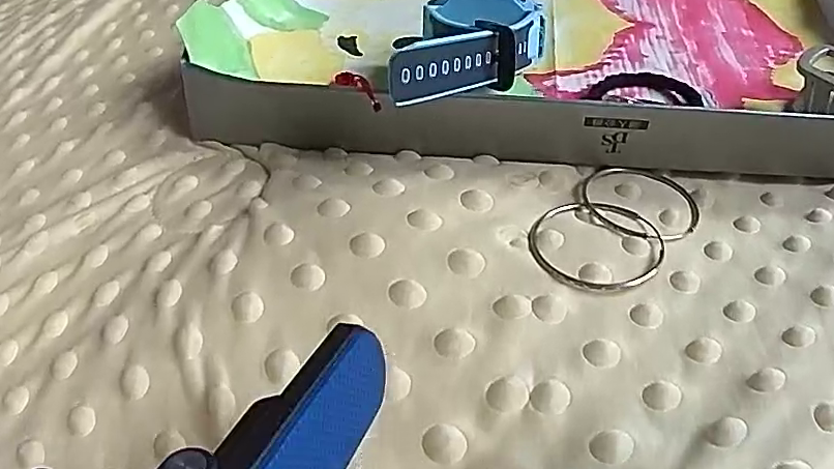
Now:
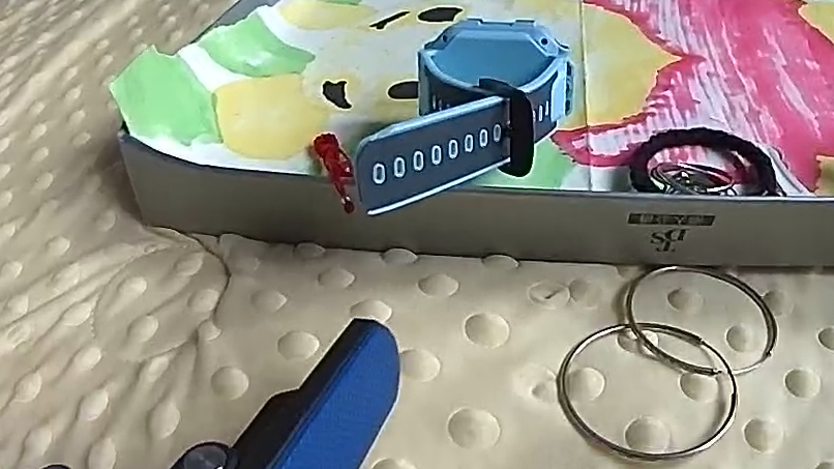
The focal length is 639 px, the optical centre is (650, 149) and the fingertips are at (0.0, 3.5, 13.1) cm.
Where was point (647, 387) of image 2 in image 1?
[596, 244]
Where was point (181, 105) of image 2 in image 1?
[225, 46]
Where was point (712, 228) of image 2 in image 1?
[648, 131]
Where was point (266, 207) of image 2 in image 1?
[307, 113]
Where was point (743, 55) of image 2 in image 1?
[688, 23]
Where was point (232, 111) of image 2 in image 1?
[264, 55]
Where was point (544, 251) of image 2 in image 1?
[519, 152]
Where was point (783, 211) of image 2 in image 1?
[704, 119]
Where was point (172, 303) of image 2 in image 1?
[223, 192]
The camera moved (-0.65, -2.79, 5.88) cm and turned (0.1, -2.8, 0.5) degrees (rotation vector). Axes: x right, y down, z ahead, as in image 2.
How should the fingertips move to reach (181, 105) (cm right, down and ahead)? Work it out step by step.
Same point in image 1: (225, 46)
Lens distortion: too large to triangulate
Estimated depth ≈ 18.9 cm
Right of the camera ≈ -17.3 cm
Down from the camera ≈ -1.6 cm
From the fingertips = (right, down, depth) - fingertips = (-17.3, -1.6, 18.9) - (0.0, 3.5, 13.1) = (-17.3, -5.1, 5.8) cm
Would the fingertips close on that exact spot? no
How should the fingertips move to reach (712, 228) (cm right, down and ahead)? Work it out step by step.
Same point in image 1: (648, 131)
Lens distortion: small
Corrected for the turn = (648, 131) rotated by (-0.1, 2.8, -0.5) degrees = (679, 132)
Disparity in y = 132 - 228 = -96 px
Pixels from centre = 132 - 149 = -17 px
Depth = (focal length * move down - pixels from centre * move ahead) / disparity = (639 * (-2.79) - (-17) * 5.88) / (-96) = (-1782.81 - (-99.96)) / (-96) = -1682.85 / (-96) = 17.5 cm
Right of the camera = (x - centre x) * depth / focal length = (712 - 650) * 17.5 / 639 = 1.7 cm
Down from the camera = (y - centre y) * depth / focal length = (228 - 149) * 17.5 / 639 = 2.2 cm
From the fingertips = (right, down, depth) - fingertips = (1.7, 2.2, 17.5) - (0.0, 3.5, 13.1) = (1.7, -1.3, 4.4) cm
Would the fingertips close on that exact spot? no
